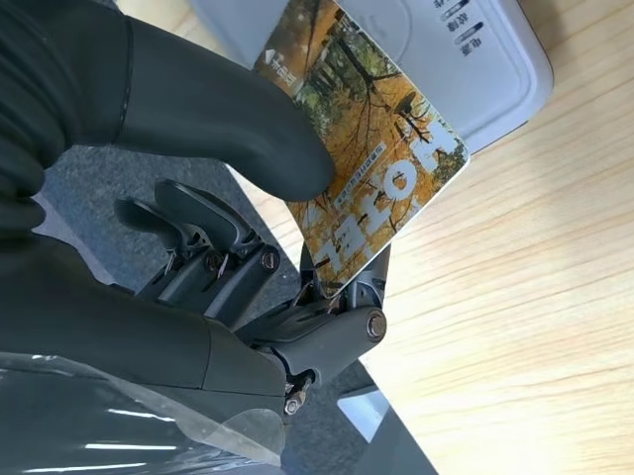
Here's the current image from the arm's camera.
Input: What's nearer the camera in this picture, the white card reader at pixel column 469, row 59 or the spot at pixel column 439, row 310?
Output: white card reader at pixel column 469, row 59
